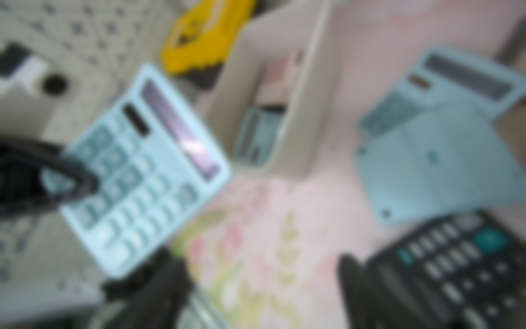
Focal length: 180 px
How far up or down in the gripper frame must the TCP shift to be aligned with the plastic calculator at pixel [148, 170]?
1.0 centimeters up
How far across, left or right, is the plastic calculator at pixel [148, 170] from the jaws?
9.7 centimeters to the left
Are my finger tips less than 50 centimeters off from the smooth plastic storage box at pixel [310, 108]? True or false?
True
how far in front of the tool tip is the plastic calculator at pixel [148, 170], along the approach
7.5 centimeters
